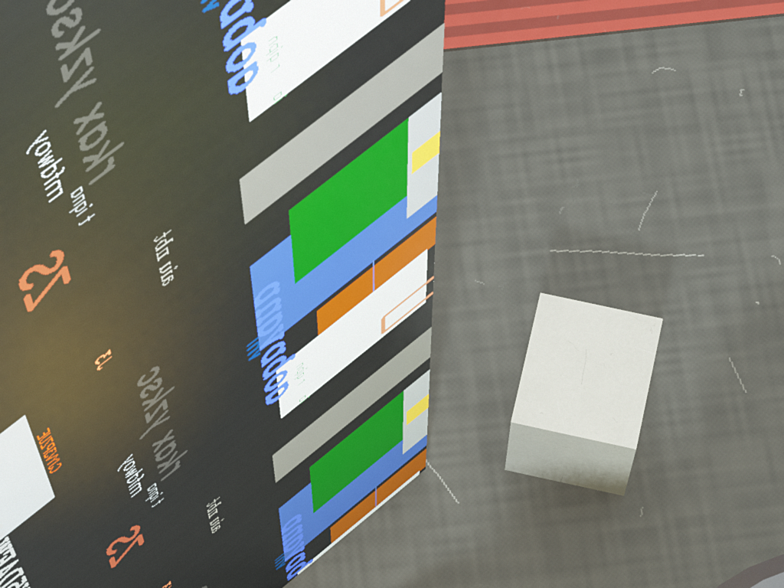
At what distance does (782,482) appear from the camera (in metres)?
0.546

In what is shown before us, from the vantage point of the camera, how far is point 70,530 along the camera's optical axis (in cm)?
41.6

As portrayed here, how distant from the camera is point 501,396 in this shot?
555 millimetres

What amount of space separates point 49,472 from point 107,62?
10.5 cm

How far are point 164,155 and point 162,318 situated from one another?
4.7cm

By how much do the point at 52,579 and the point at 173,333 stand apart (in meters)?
0.067

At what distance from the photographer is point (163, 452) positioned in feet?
1.380

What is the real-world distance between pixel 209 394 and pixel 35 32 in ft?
0.452

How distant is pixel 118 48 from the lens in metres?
0.304

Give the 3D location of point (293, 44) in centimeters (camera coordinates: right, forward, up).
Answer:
(-1.4, 33.9, 3.5)

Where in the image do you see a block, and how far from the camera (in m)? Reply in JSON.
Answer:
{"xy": [583, 393], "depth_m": 0.524}

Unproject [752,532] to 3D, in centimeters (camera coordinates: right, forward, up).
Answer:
(8.0, 54.2, -5.3)

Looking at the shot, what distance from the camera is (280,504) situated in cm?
49.0

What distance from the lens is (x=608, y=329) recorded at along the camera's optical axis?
530 millimetres

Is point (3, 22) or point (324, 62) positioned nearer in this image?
point (3, 22)

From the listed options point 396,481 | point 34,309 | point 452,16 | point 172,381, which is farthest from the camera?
point 452,16

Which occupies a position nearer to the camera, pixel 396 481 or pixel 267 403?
pixel 267 403

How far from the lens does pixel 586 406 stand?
522 millimetres
